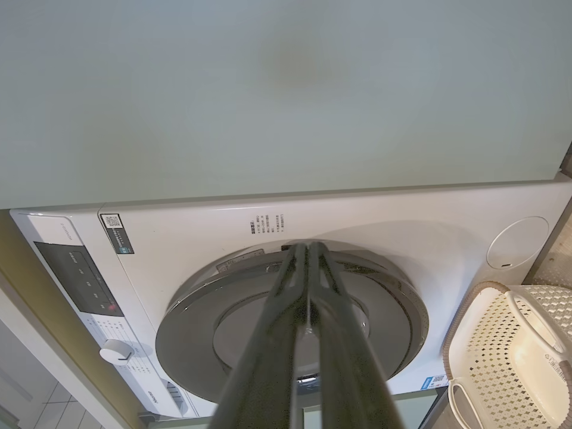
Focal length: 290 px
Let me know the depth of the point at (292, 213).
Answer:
I'd estimate 380 millimetres.
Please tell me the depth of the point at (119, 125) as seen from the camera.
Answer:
Roughly 315 millimetres from the viewpoint.
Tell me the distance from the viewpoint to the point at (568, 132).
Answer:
Estimated at 340 millimetres.
